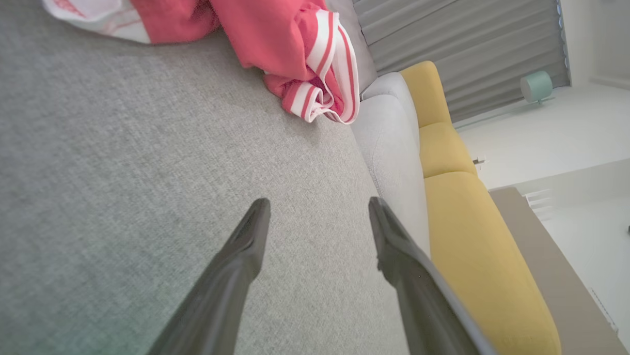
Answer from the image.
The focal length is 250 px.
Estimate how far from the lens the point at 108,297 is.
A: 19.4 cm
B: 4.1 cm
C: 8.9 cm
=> C: 8.9 cm
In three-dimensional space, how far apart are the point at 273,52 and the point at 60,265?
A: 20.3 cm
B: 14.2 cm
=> B: 14.2 cm
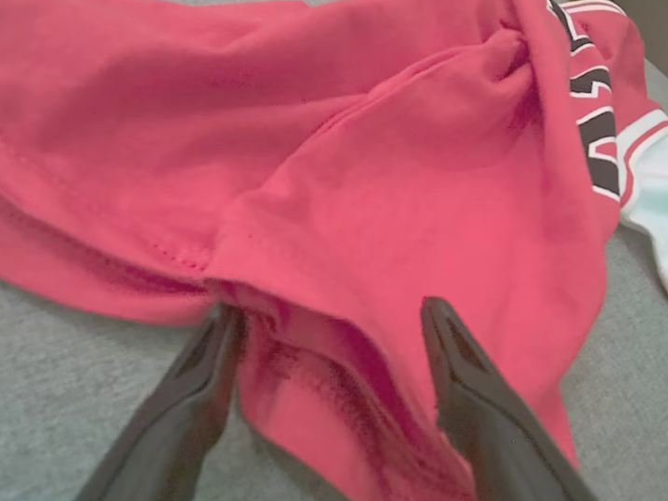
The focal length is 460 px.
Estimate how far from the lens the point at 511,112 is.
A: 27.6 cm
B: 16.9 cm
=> B: 16.9 cm
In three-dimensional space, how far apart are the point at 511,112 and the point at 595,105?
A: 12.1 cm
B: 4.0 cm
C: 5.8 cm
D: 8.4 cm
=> C: 5.8 cm
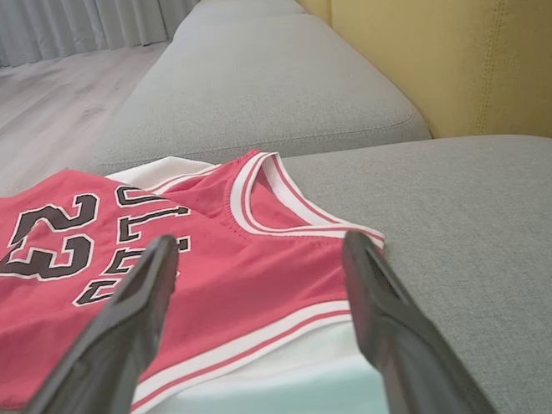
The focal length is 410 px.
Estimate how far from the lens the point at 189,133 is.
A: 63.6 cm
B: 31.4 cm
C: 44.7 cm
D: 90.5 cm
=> A: 63.6 cm
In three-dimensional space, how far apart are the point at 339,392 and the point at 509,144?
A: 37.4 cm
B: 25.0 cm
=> A: 37.4 cm
